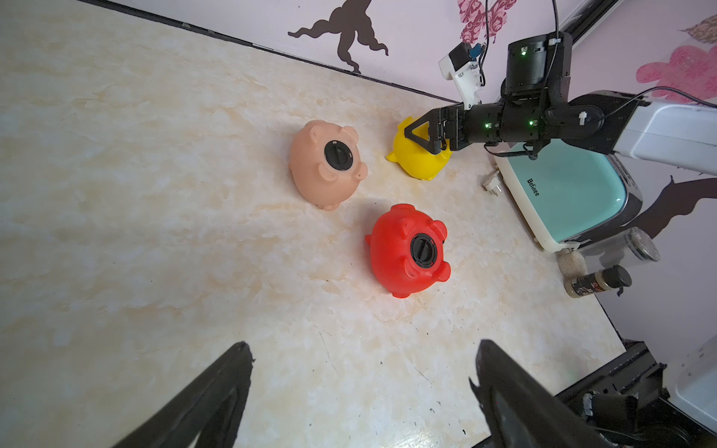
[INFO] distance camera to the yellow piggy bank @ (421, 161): 47.6 cm
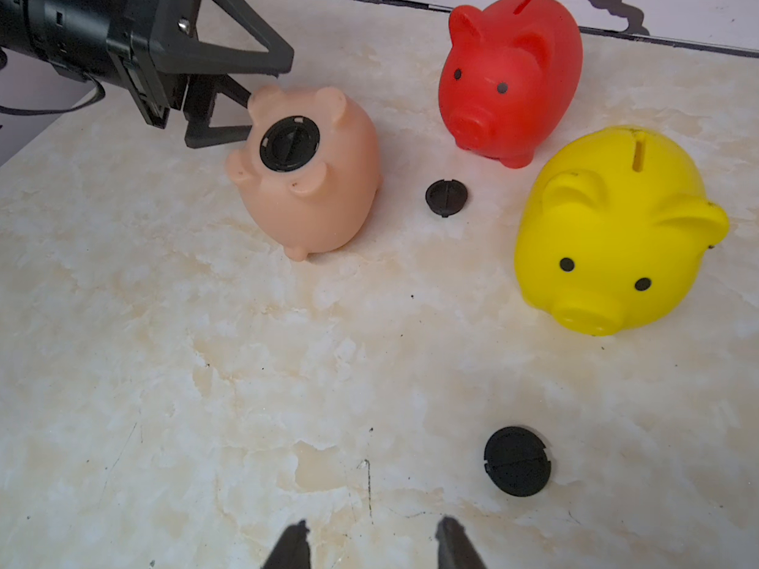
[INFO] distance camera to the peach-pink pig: 27.1 cm
